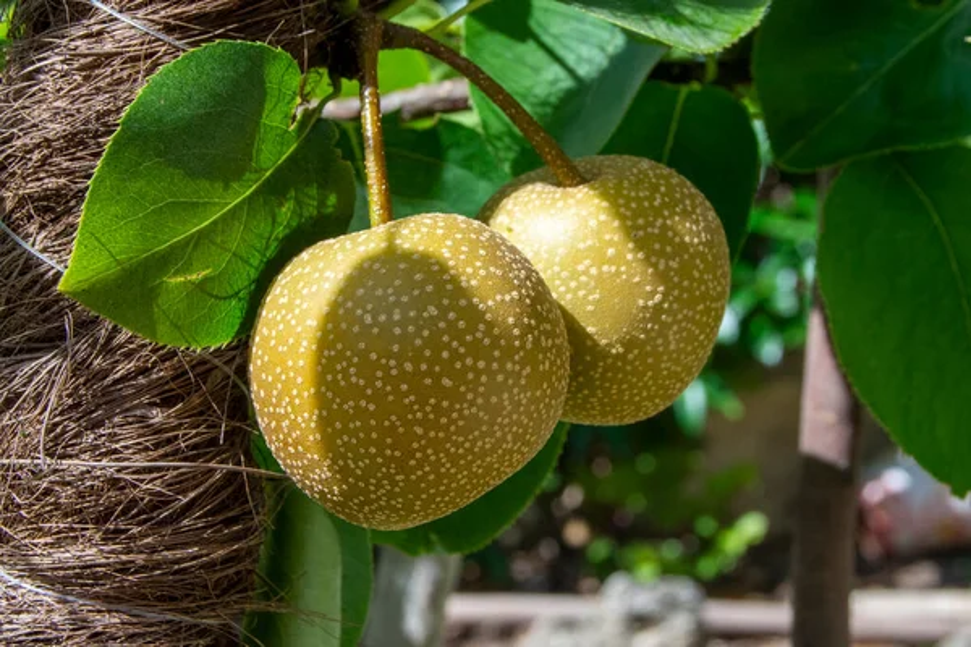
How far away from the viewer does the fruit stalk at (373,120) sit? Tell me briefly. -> From the lens, the fruit stalk at (373,120) is about 42 centimetres away.
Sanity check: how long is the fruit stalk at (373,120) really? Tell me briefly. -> The length of the fruit stalk at (373,120) is about 5 centimetres.
